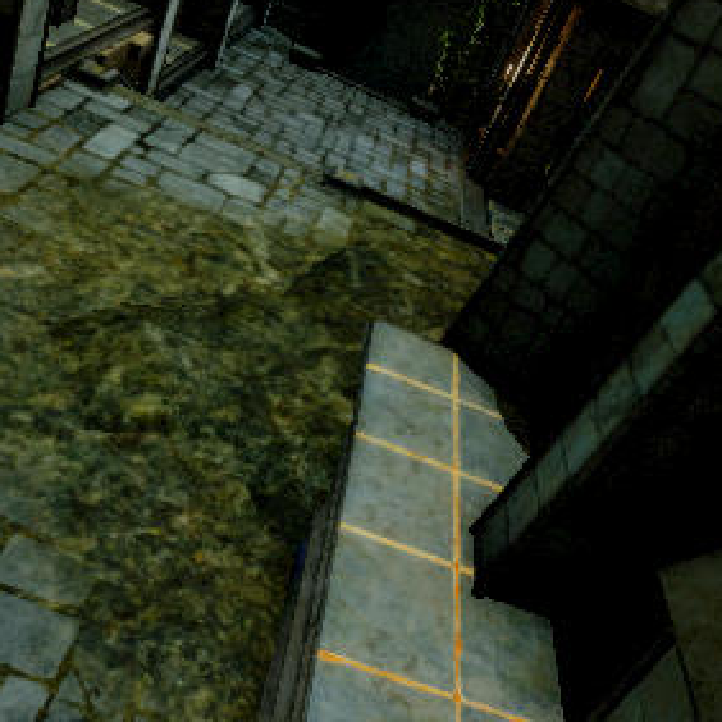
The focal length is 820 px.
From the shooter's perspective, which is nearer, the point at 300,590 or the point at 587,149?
the point at 300,590

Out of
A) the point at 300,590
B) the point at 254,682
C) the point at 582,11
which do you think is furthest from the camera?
the point at 582,11

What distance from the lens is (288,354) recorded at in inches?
308

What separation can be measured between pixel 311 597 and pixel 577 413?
2238 mm

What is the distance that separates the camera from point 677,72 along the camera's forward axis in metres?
6.66

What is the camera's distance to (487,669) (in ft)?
17.7

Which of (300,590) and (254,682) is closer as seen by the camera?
(254,682)

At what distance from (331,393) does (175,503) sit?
6.61 ft

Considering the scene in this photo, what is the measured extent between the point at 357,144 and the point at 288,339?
44.9ft

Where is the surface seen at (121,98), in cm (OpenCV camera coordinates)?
(-333, -367, 1156)

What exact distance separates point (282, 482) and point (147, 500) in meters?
1.09

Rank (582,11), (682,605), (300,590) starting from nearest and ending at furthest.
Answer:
(682,605) → (300,590) → (582,11)

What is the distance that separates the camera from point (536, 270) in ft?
25.8

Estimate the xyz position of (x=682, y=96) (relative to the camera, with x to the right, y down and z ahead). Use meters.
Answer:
(2.66, -2.18, 6.66)

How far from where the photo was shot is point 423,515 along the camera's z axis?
20.9ft

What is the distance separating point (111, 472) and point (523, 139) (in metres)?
16.0

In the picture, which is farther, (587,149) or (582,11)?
(582,11)

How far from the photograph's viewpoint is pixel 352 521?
19.8 feet

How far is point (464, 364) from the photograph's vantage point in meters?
8.59

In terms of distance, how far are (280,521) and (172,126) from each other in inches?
284

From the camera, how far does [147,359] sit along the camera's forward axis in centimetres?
689

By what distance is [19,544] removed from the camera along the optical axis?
5181mm

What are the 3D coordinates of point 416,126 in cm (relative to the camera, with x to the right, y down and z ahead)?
(167, -690, 2408)
